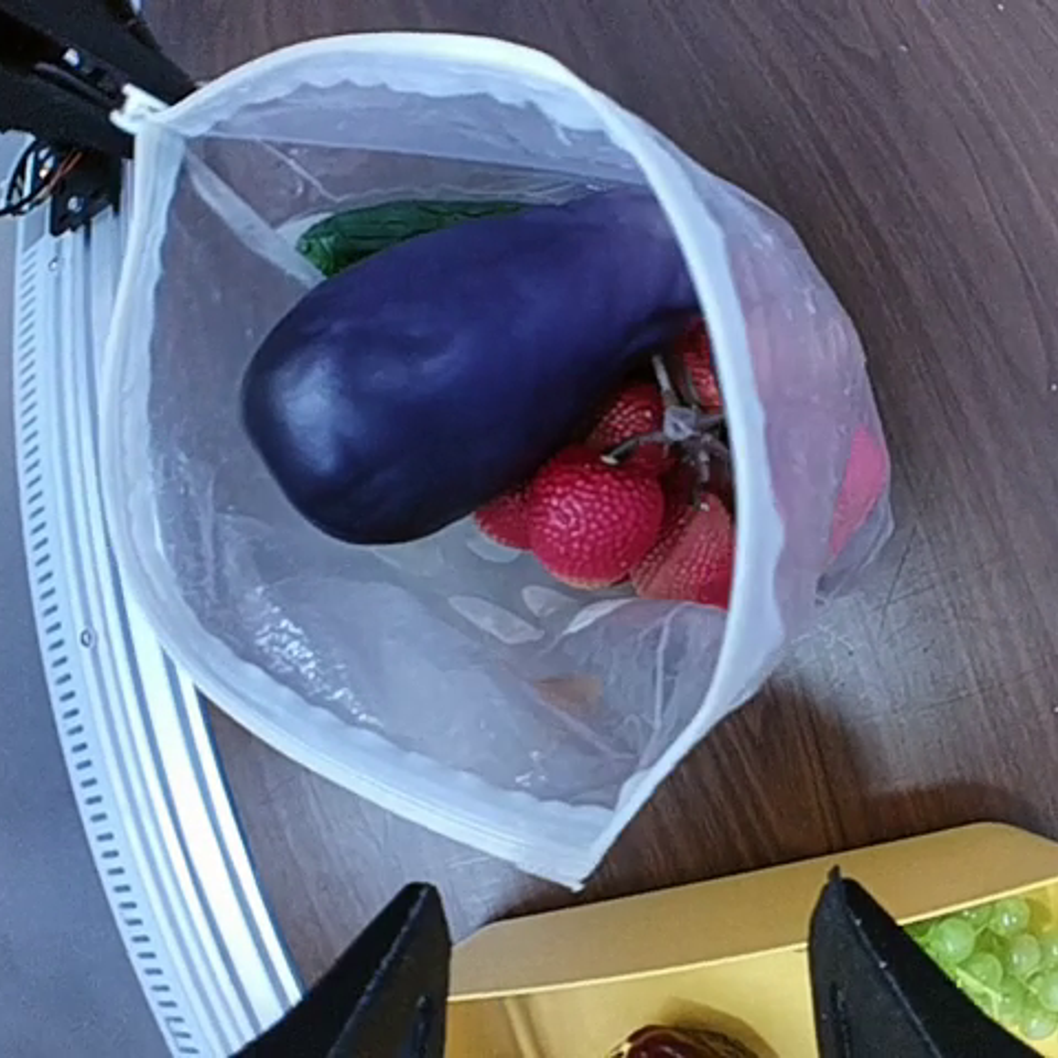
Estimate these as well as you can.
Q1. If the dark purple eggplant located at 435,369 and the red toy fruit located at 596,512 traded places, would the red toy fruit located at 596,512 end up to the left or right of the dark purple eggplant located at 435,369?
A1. Left.

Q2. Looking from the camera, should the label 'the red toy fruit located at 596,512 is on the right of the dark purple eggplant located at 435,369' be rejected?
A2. No.

